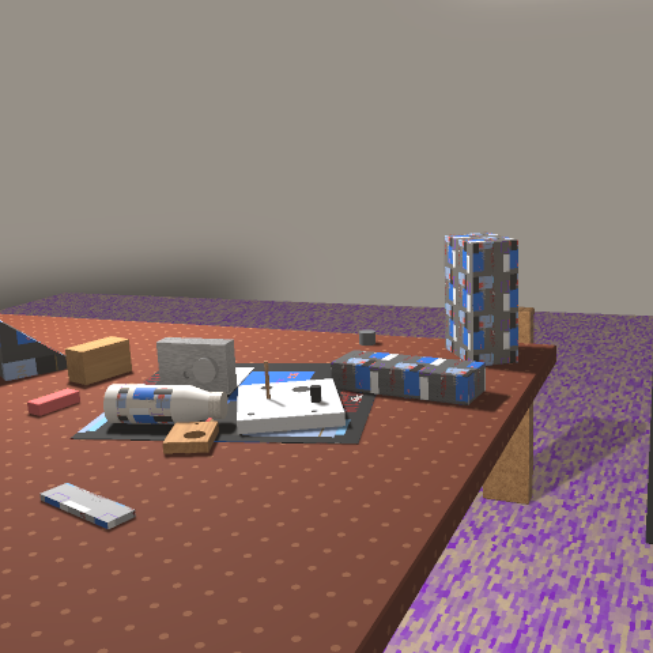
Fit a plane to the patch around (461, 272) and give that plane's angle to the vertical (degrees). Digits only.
0

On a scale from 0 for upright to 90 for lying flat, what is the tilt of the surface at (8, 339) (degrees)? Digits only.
0

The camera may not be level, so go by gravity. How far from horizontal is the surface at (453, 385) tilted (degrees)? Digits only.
90

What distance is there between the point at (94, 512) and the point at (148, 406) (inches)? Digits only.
8.4

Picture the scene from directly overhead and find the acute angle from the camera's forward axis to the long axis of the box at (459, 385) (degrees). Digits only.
60

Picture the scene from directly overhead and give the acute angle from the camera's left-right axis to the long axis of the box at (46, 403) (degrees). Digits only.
55

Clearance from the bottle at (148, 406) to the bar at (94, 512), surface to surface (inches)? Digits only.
6.1

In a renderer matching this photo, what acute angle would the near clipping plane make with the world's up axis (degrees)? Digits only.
13

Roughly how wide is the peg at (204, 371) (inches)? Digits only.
1.2

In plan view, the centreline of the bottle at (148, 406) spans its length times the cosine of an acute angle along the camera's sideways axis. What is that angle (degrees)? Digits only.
11

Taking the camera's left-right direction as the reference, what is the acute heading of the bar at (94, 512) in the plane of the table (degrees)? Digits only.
39

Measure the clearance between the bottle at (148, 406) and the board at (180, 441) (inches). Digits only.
0.3

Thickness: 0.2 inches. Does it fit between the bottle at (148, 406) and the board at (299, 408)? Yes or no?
yes

